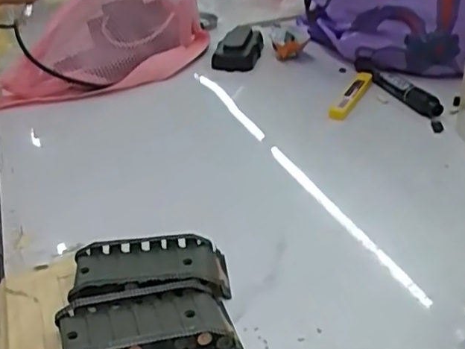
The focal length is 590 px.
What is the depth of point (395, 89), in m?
0.602
